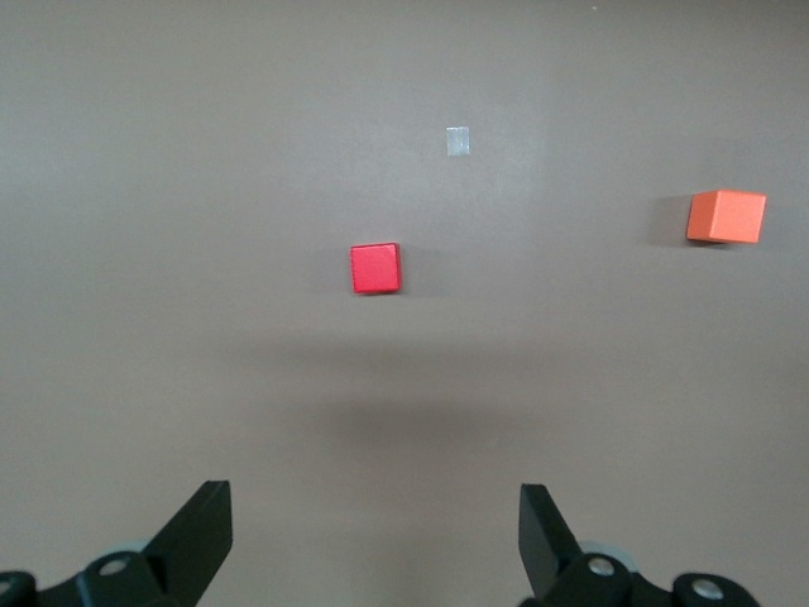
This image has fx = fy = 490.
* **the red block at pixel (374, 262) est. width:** 5.0 cm.
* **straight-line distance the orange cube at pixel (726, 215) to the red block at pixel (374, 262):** 35.9 cm.
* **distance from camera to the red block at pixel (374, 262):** 51.0 cm.
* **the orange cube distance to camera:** 49.0 cm.
